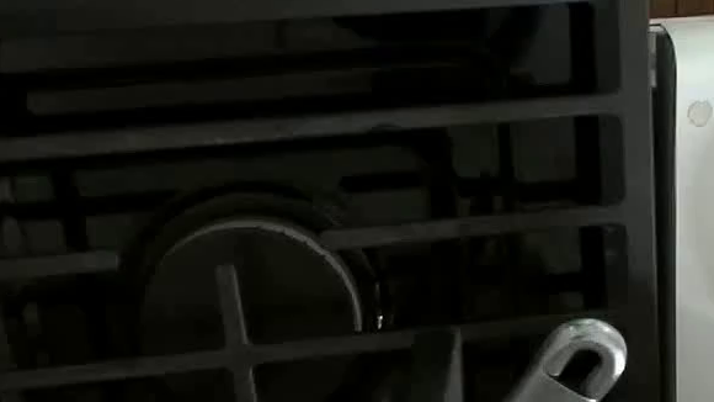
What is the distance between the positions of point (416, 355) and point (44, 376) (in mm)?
328

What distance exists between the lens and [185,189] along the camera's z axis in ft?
1.397

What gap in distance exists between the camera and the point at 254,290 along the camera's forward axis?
426 millimetres

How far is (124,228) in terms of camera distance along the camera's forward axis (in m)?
0.432

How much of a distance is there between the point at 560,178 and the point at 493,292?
0.063 metres

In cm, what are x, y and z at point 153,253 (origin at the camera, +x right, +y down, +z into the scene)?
(-8.8, 2.4, 42.9)

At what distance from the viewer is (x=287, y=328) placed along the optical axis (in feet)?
1.414

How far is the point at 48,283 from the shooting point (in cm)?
43.6

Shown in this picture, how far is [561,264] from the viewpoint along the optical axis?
0.410 m

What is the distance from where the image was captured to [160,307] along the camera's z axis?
43.5cm

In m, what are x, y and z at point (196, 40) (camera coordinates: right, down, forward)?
(-0.064, -0.066, 0.403)

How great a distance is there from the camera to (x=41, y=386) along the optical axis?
0.436 m

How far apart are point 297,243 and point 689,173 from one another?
192 mm

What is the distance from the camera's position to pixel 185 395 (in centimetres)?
44.8

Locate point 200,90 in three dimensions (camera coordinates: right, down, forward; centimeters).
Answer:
(-6.4, -4.6, 41.0)

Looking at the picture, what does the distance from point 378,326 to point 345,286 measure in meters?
0.030
